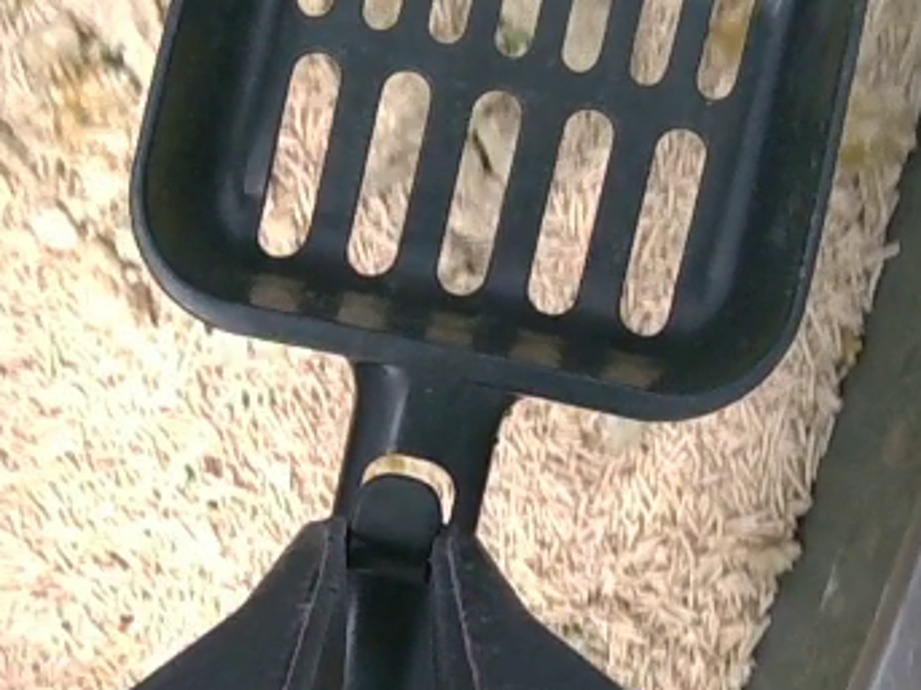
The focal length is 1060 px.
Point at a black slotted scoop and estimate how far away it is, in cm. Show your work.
Pixel: (439, 355)
Edge pixels: (161, 55), (825, 196)
Size in the image = sqrt((825 - 161)^2 + (196 - 55)^2) = 679 px
Physical size ≈ 10.2 cm
Depth = focal length * physical size / size in the image = 1060 * 10.2 / 679 = 15.9 cm
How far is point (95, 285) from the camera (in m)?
0.25
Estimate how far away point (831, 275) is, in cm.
24.3
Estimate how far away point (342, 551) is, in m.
0.13
